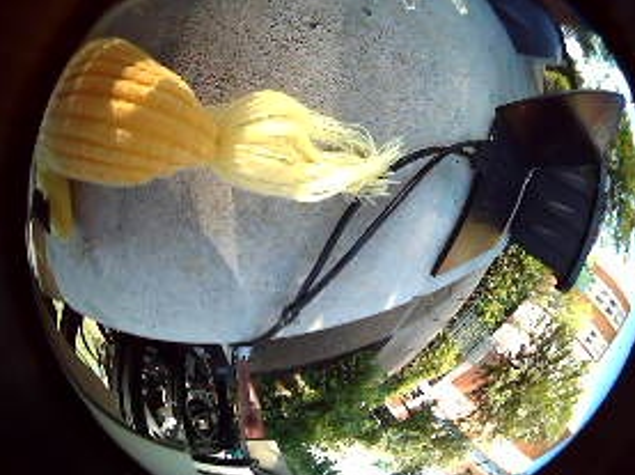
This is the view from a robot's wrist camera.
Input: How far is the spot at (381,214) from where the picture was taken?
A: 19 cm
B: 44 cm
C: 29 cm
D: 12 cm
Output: D
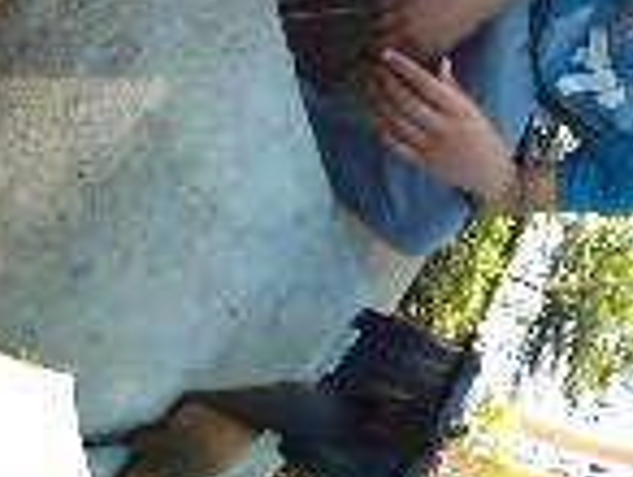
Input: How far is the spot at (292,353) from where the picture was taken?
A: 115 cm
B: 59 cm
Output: B
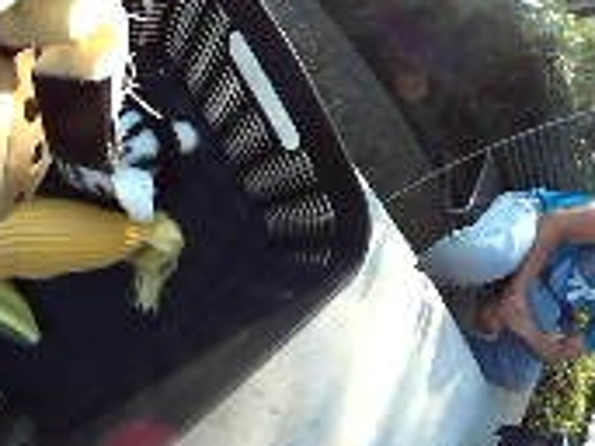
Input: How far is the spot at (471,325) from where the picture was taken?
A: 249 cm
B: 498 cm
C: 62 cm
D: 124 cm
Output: D
